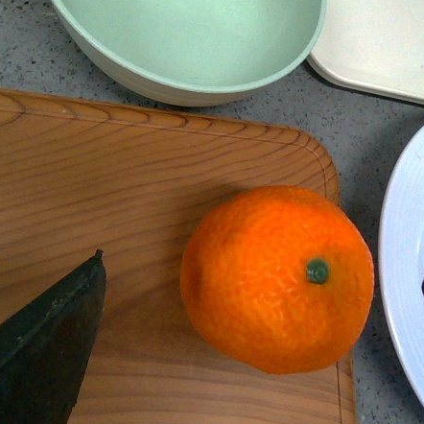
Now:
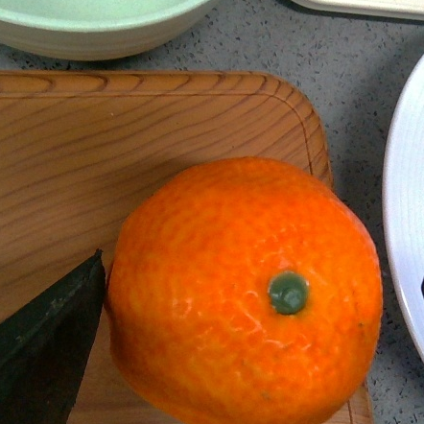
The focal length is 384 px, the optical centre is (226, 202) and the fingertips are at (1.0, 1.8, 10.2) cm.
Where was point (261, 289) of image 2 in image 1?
[302, 264]
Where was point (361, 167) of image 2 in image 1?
[362, 209]
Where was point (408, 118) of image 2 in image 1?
[402, 176]
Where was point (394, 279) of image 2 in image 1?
[383, 299]
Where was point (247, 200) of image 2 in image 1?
[299, 210]
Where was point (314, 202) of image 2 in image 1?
[338, 219]
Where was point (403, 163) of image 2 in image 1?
[396, 210]
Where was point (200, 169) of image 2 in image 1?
[265, 188]
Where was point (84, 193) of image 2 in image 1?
[163, 200]
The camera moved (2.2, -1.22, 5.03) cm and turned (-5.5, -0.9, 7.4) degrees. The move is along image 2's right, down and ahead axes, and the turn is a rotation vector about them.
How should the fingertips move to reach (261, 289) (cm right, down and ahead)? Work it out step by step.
In image 1: (302, 264)
Lens distortion: small
Corrected for the turn = (302, 264) rotated by (5.5, 0.9, -7.4) degrees = (312, 216)
Shift in y = 216 - 289 = -73 px
Pixels from centre = 216 - 202 = 14 px
Depth = (focal length × move down - pixels from centre × move ahead) / shift = (384 × (-1.22) - 14 × 5.03) / (-73) = (-468.48 - 70.42) / (-73) = -538.9 / (-73) = 7.4 cm
Right of the camera = (x - centre x) × depth / focal length = (261 - 226) × 7.4 / 384 = 0.7 cm
Down from the camera = (y - centre y) × depth / focal length = (289 - 202) × 7.4 / 384 = 1.7 cm
From the fingertips = (right, down, depth) - fingertips = (0.7, 1.7, 7.4) - (1.0, 1.8, 10.2) = (-0.3, -0.1, -2.8) cm
Is that point where the fingertips would close? maybe
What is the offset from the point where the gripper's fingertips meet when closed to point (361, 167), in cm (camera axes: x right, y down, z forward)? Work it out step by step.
In image 1: (362, 209)
Lens distortion: small
Corrected for the turn = (362, 209) rotated by (5.5, 0.9, -7.4) degrees = (367, 154)
Shift in y = 154 - 167 = -13 px
Pixels from centre = 154 - 202 = -48 px
Depth = (focal length × move down - pixels from centre × move ahead) / shift = (384 × (-1.22) - (-48) × 5.03) / (-13) = (-468.48 - (-241.44)) / (-13) = -227.04 / (-13) = 17.5 cm
Right of the camera = (x - centre x) × depth / focal length = (361 - 226) × 17.5 / 384 = 6.2 cm
Down from the camera = (y - centre y) × depth / focal length = (167 - 202) × 17.5 / 384 = -1.6 cm
From the fingertips = (right, down, depth) - fingertips = (6.2, -1.6, 17.5) - (1.0, 1.8, 10.2) = (5.2, -3.4, 7.3) cm
Is that point where the fingertips would close? no
